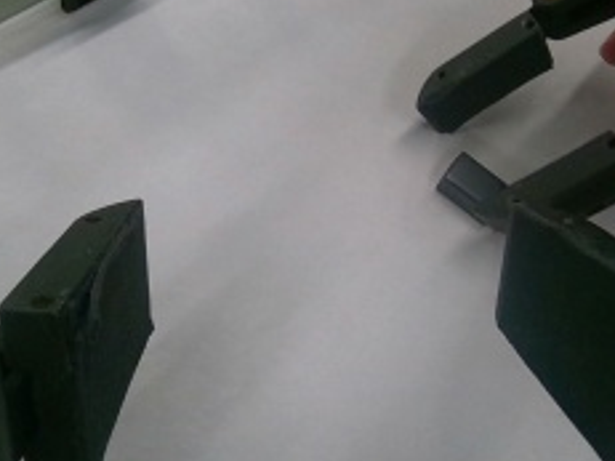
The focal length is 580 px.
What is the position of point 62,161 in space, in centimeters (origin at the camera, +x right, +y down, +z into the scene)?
(-6.5, -1.8, 14.9)

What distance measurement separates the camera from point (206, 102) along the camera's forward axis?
17.0 centimetres

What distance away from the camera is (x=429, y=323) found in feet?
0.54

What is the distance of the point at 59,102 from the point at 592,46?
0.20 metres

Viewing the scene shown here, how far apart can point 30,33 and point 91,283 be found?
0.389 ft

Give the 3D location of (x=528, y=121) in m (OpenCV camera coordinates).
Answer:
(0.077, -0.038, 0.209)

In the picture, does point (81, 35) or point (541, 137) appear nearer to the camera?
point (81, 35)

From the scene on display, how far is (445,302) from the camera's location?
16.7 centimetres

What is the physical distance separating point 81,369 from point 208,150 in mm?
101

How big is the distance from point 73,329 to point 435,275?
121 mm

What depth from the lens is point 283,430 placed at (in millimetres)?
139

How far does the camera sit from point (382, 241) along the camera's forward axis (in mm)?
170

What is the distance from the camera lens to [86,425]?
72 mm

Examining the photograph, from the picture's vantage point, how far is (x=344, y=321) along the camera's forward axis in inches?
6.11

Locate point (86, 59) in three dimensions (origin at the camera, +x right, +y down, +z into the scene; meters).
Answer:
(-0.064, -0.050, 0.163)

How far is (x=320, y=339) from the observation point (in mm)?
151

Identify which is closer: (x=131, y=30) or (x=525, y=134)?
(x=131, y=30)

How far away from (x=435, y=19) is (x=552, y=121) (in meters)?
0.06

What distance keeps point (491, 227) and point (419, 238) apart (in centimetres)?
2.5

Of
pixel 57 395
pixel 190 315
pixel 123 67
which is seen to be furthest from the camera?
pixel 123 67

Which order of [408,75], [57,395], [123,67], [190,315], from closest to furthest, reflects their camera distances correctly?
[57,395]
[190,315]
[123,67]
[408,75]

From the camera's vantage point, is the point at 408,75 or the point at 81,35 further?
the point at 408,75

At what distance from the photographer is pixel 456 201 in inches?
7.11
